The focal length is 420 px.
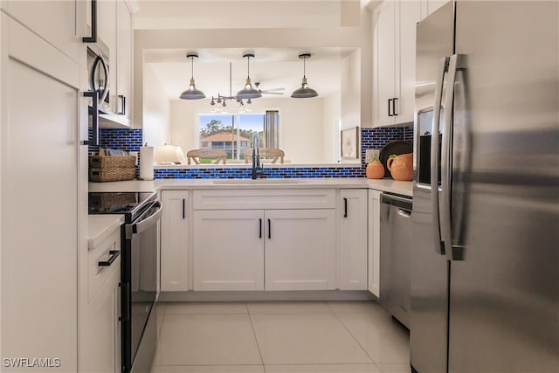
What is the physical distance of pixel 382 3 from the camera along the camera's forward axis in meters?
3.19

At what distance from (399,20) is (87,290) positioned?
264 centimetres

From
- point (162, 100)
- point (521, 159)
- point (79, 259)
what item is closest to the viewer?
point (79, 259)

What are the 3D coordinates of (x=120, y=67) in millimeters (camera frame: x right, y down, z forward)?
(-1102, -821, 2896)

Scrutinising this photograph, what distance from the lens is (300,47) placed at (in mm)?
3406

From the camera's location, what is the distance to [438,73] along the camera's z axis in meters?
1.56

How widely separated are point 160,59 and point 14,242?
3.30 metres

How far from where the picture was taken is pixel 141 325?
64.8 inches

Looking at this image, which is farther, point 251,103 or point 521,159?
point 251,103

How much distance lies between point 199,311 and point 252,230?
67cm

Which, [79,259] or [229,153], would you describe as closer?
[79,259]

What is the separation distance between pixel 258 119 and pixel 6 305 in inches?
381

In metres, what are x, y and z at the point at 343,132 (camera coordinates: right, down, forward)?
(0.61, -0.51, 3.97)

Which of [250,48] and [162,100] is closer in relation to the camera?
[250,48]

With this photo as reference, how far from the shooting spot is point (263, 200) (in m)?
3.04

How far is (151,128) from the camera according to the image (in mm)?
5320

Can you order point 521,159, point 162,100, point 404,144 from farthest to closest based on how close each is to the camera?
point 162,100
point 404,144
point 521,159

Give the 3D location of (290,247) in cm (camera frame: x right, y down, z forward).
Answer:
(8, 44, 305)

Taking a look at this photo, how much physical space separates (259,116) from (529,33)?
30.0ft

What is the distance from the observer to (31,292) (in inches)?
28.0

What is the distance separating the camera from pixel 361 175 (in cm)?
357

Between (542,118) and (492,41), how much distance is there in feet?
1.14

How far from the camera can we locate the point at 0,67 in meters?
0.58
